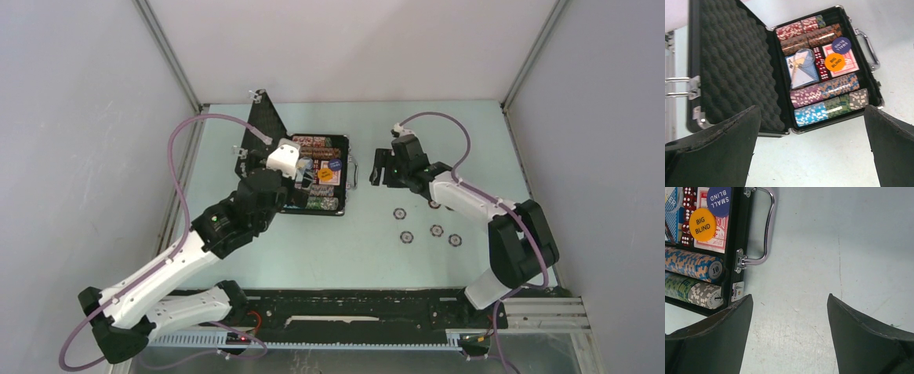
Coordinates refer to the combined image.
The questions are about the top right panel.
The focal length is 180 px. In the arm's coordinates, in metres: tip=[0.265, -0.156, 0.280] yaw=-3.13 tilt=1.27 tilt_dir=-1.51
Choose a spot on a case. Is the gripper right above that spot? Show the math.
Case: pixel (778, 77)
Where the gripper would land: (833, 141)
Error right in the picture ≈ -0.121 m
Error up in the picture ≈ 0.147 m
Picture right, in the arm's axes = (cos(yaw), sin(yaw)) = (cos(-3.13), sin(-3.13)) = (-1.000, -0.012)
Picture up, in the arm's axes = (-sin(yaw), cos(yaw)) = (0.012, -1.000)
Move = error right × picture right + error up × picture up = -0.121 × (-1.000, -0.012) + 0.147 × (0.012, -1.000) = (0.123, -0.146) m
New position = tip + move = (0.265, -0.156) + (0.123, -0.146) = (0.388, -0.302) m
Distance to move = √(0.123² + (-0.146)²) = 0.191 m
Lined up (within 0.02 m)? 0.191 ≥ 0.02, so no
